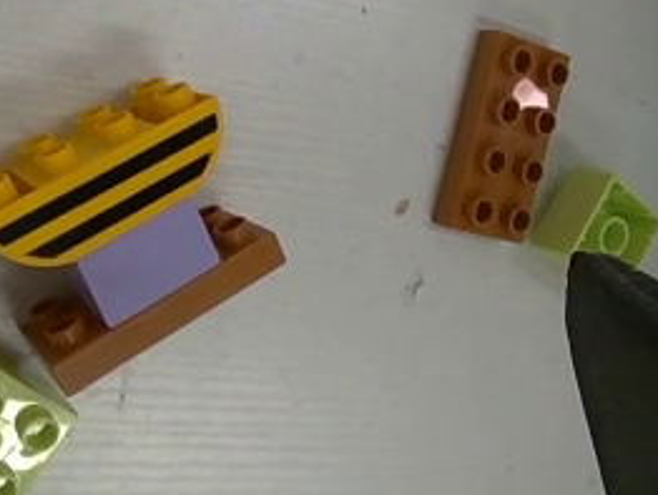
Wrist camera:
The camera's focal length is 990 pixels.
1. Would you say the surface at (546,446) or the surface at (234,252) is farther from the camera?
the surface at (546,446)
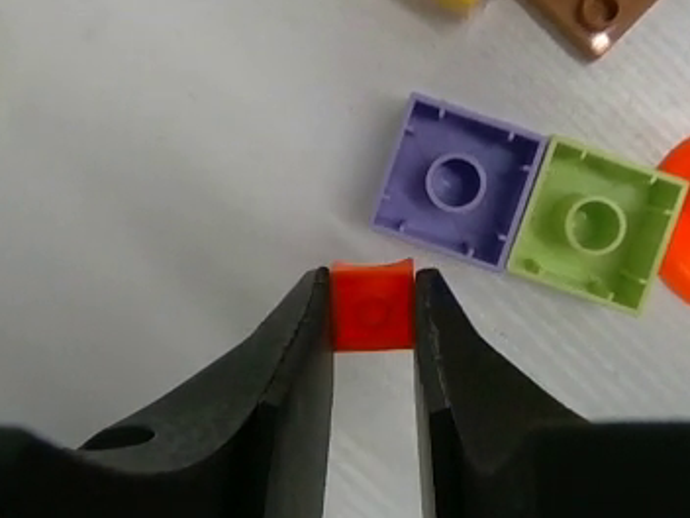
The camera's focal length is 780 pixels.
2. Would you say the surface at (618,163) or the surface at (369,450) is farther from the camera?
the surface at (369,450)
